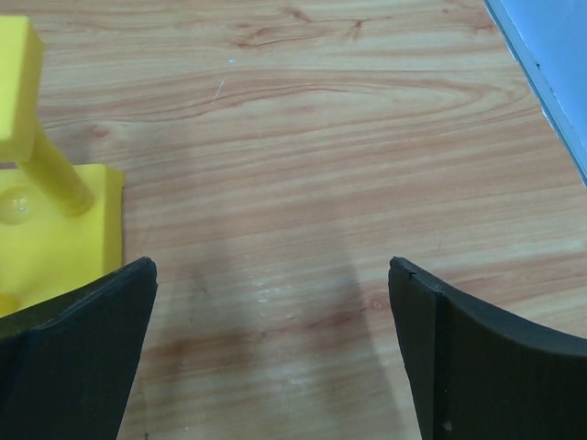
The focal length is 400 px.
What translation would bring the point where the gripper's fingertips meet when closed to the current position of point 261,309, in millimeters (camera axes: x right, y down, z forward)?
(-6, 21, 25)

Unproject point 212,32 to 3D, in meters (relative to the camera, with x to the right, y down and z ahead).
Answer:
(-0.048, -0.110, 0.228)

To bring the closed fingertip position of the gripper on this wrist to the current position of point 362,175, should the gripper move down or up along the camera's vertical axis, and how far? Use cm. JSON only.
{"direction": "up", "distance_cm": 4.2}

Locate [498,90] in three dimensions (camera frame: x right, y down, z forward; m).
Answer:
(0.129, -0.082, 0.248)

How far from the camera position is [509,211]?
21.5 cm

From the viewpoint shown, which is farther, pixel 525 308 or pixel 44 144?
pixel 525 308

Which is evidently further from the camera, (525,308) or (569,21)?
(569,21)

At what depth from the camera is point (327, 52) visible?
23.7 cm

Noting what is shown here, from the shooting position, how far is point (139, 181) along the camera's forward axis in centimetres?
18.7

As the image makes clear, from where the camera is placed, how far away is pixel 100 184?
0.554ft

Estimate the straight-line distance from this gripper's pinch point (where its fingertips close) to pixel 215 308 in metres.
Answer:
0.04

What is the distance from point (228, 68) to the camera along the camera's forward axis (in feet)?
0.72

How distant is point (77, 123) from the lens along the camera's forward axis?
19.3 cm

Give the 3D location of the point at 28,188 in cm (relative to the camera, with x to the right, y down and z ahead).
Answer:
(-11.1, -1.3, 16.2)

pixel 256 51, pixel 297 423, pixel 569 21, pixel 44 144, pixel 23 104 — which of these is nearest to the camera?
pixel 23 104

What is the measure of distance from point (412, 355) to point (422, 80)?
0.586 feet

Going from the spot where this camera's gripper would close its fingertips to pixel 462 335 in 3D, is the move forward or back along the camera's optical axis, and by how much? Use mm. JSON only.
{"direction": "back", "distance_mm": 61}

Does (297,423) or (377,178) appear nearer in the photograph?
(297,423)

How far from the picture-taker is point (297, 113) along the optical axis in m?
0.22

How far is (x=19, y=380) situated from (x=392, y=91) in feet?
0.73

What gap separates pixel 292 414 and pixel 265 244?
0.07 m

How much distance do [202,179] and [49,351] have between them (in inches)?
4.74

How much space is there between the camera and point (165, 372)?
0.16 metres

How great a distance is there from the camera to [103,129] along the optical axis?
194 millimetres

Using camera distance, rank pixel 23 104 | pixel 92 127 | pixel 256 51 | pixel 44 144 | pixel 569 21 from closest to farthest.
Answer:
pixel 23 104 < pixel 44 144 < pixel 92 127 < pixel 256 51 < pixel 569 21

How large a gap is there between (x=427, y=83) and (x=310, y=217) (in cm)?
12.0

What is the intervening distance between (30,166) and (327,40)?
0.18 metres
